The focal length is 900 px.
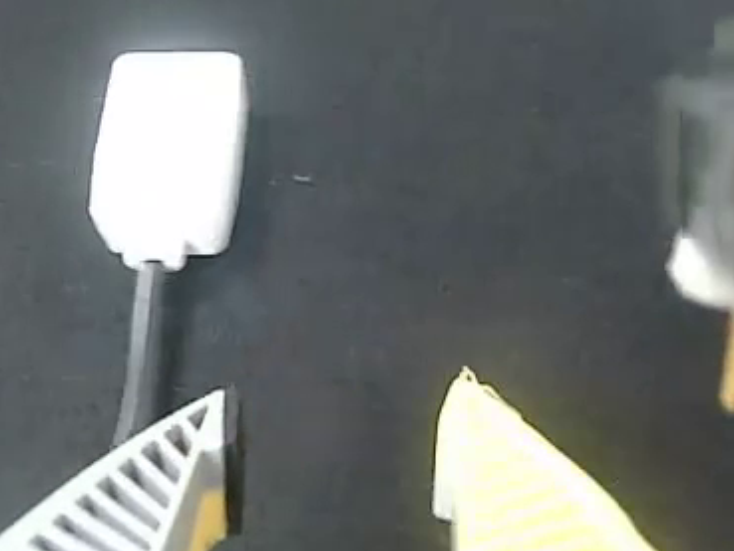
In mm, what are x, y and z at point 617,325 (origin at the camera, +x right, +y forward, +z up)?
(55, 208, -11)

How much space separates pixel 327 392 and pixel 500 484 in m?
0.091

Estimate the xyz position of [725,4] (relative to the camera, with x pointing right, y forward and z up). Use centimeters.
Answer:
(9.7, 25.9, 7.4)

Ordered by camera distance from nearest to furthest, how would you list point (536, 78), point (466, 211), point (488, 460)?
point (488, 460) → point (466, 211) → point (536, 78)

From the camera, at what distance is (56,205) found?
22.1 cm

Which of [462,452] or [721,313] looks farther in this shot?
[721,313]

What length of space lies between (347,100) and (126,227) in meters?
0.071

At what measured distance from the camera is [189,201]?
0.672 ft

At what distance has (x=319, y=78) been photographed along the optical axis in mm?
244

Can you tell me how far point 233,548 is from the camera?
181mm

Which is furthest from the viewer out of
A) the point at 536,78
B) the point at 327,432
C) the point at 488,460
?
the point at 536,78

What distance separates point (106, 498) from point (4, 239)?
0.134m

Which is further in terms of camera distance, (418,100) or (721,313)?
(418,100)

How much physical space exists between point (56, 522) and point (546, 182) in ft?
0.524

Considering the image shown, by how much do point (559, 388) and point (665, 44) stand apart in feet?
0.352

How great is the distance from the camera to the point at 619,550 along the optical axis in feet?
0.316

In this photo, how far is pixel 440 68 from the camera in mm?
246

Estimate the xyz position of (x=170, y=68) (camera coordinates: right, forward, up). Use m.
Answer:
(-0.048, 0.216, 0.050)

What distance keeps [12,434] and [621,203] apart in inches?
5.94

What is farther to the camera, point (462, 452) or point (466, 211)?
point (466, 211)

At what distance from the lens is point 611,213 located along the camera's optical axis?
0.223 m

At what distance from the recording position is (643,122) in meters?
0.238

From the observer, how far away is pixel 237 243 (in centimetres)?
21.6
